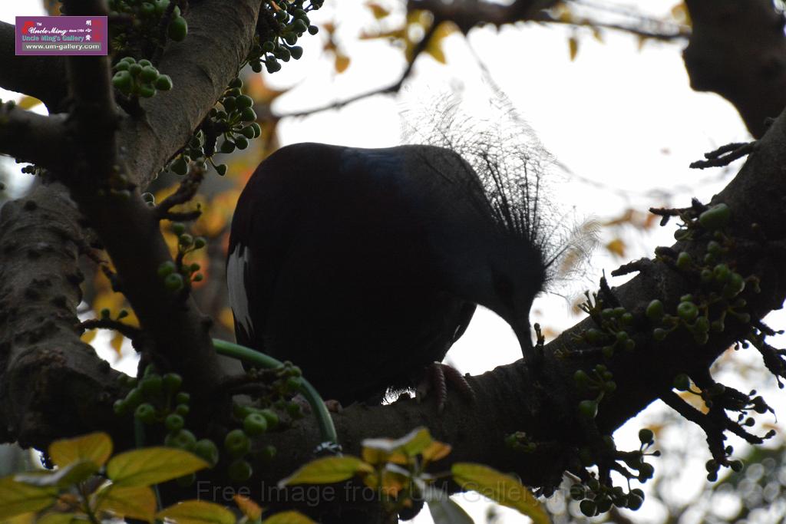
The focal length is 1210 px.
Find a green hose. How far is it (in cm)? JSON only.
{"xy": [304, 384], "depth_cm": 134.5}
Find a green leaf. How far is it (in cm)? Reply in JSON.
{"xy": [153, 466], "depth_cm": 110.6}
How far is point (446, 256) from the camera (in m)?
1.872
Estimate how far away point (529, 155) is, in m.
1.727
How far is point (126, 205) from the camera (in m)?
1.272
